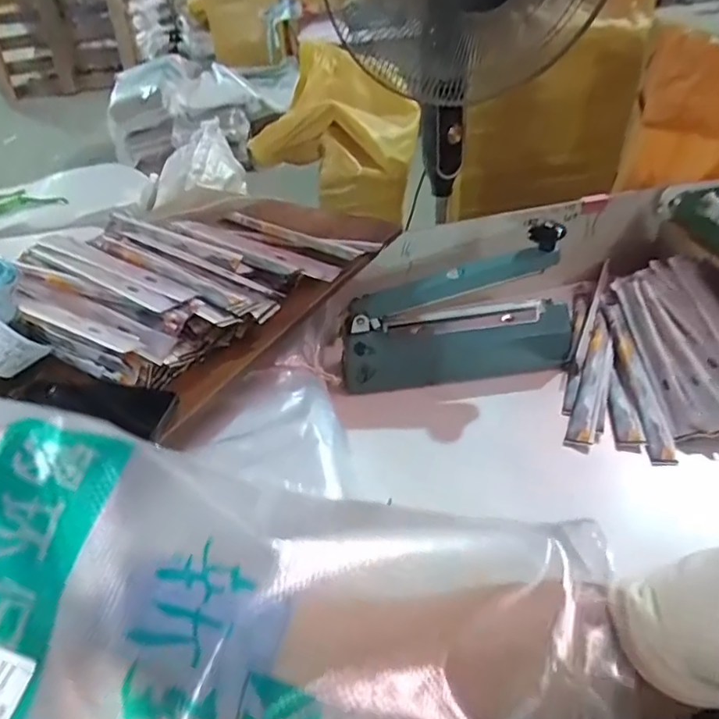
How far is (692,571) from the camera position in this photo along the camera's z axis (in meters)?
0.27

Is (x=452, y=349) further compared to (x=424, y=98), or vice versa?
(x=424, y=98)

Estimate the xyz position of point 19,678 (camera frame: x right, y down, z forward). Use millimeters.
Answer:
(-141, 132, 230)

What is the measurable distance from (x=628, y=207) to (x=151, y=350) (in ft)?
2.45

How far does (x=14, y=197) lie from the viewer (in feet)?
6.78

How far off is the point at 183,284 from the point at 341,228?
1.099 ft

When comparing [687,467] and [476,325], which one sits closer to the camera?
[687,467]

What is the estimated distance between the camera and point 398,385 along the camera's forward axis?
767mm

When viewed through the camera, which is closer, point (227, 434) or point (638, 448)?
point (227, 434)

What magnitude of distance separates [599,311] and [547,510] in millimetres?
331

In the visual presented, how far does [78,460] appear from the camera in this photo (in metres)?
0.28

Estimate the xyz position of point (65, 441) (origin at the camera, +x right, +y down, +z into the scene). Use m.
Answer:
(-0.154, 0.043, 0.291)

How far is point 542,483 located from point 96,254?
2.013 feet

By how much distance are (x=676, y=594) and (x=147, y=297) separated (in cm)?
52.8

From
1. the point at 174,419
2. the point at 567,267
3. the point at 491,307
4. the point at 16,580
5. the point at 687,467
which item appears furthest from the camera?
the point at 567,267

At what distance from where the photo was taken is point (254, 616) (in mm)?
236

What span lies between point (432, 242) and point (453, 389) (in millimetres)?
252

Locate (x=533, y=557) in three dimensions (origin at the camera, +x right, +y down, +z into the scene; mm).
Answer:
(95, 107, 304)

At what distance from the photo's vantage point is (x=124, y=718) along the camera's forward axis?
0.708ft

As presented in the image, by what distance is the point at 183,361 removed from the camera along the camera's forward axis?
1.903ft

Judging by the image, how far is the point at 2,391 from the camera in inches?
22.29

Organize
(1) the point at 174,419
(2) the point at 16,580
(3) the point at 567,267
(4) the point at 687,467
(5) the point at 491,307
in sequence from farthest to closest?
(3) the point at 567,267
(5) the point at 491,307
(4) the point at 687,467
(1) the point at 174,419
(2) the point at 16,580

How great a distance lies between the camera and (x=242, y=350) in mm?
603
